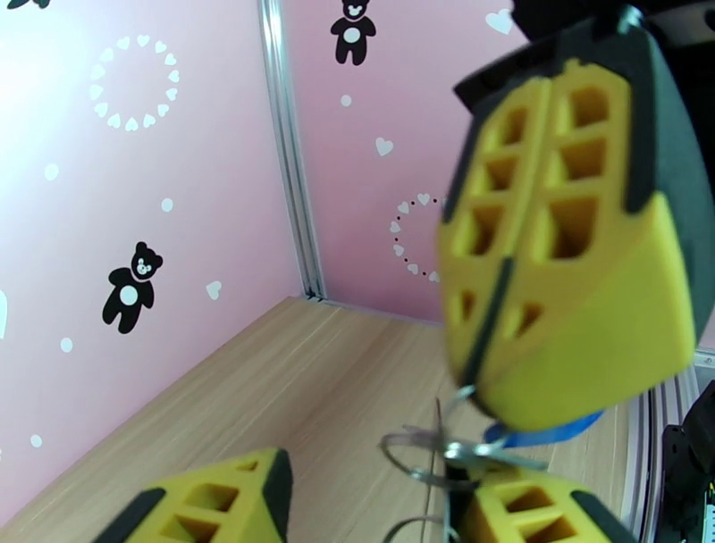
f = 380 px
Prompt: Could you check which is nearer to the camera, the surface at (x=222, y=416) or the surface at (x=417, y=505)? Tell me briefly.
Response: Looks like the surface at (x=417, y=505).

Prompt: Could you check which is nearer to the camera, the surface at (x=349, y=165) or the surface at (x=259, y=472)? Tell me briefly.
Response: Looks like the surface at (x=259, y=472).

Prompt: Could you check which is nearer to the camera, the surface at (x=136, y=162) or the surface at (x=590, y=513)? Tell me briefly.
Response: Looks like the surface at (x=590, y=513).

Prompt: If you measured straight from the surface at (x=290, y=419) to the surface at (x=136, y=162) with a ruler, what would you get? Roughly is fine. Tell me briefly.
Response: Close to 460 mm.

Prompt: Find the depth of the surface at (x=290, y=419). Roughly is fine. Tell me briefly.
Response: Roughly 487 mm from the viewpoint.

